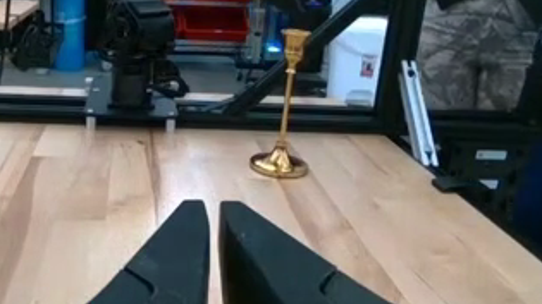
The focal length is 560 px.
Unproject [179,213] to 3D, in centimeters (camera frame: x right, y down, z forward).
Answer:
(-1.6, 1.1, 9.8)

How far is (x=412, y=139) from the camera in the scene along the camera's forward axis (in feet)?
2.504

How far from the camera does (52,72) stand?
286.1 centimetres

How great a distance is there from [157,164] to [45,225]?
0.183m

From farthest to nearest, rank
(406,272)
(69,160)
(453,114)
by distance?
(453,114), (69,160), (406,272)

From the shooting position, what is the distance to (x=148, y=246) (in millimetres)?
83

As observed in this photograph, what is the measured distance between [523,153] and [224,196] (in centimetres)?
50.9

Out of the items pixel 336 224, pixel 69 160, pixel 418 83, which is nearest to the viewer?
pixel 336 224

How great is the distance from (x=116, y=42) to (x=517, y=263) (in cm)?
50.1

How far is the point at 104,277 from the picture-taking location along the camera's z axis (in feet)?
1.346

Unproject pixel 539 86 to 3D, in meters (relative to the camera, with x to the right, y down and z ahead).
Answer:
(0.375, -0.095, 0.875)

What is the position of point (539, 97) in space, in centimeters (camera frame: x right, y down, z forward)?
(37.6, -8.0, 87.8)

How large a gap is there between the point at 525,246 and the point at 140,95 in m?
0.465

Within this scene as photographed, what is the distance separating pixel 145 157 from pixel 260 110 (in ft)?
0.739

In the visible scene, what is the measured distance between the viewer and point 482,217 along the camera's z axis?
61.3 cm

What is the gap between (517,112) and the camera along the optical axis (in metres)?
0.902

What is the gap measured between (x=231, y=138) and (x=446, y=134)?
1.006 feet

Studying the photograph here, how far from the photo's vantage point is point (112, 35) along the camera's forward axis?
2.283 ft

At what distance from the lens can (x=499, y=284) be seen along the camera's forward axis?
1.611ft

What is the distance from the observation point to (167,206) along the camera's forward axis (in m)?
0.532

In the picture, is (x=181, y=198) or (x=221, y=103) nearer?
(x=181, y=198)

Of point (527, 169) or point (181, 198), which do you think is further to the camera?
point (527, 169)

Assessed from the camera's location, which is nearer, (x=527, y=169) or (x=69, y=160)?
(x=69, y=160)
